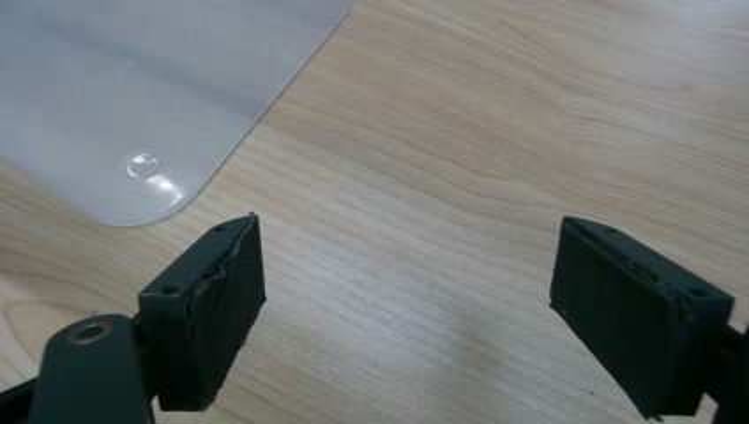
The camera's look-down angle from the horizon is 64°.
